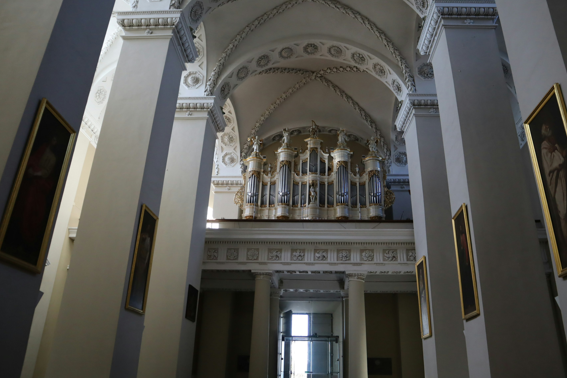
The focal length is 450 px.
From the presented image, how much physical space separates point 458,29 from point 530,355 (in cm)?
485

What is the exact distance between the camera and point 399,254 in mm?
10946

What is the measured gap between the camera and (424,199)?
9176 mm

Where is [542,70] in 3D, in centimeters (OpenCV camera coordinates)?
(217, -100, 374)

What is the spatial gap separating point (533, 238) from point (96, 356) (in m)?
5.48

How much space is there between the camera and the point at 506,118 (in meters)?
6.12

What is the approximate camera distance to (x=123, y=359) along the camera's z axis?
19.3ft

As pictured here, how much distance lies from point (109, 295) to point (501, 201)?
5140mm

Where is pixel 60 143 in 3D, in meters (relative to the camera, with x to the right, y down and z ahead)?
(-2.03, -0.42, 4.18)

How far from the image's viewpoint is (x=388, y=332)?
550 inches

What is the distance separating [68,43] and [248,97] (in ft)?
35.4

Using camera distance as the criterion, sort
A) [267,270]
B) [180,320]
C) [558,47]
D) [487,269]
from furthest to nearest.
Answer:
[267,270]
[180,320]
[487,269]
[558,47]

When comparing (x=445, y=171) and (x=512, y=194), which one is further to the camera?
(x=445, y=171)

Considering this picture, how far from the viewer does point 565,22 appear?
140 inches

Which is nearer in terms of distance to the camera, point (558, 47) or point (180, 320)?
point (558, 47)

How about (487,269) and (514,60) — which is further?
(487,269)

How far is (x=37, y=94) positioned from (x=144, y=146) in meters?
2.80

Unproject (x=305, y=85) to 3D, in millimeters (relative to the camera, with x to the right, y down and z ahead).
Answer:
(724, -3425, 15015)

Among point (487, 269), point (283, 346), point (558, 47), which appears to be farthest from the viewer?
point (283, 346)

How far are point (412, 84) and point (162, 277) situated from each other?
685cm

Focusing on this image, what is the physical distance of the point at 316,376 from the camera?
14328 mm

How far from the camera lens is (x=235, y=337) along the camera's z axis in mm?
14101

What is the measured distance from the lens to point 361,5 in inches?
422
